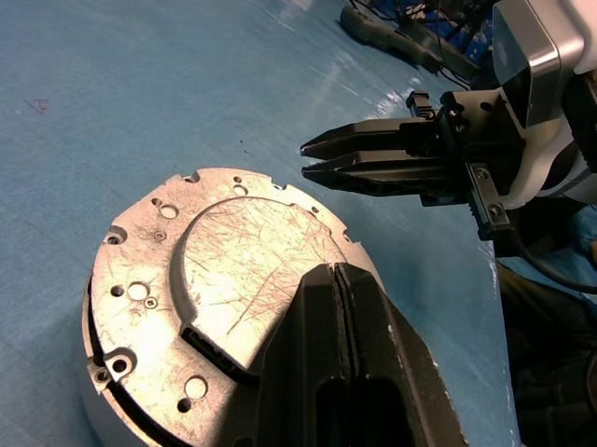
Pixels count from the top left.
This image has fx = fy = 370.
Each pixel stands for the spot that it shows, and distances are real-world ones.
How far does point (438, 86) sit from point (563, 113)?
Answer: 54.3 cm
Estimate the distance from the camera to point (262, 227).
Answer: 11.1 cm
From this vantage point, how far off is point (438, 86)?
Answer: 62.0 cm
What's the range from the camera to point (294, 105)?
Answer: 30.1 cm
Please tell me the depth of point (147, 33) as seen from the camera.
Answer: 26.1 cm
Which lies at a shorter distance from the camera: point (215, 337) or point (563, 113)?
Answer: Point (215, 337)
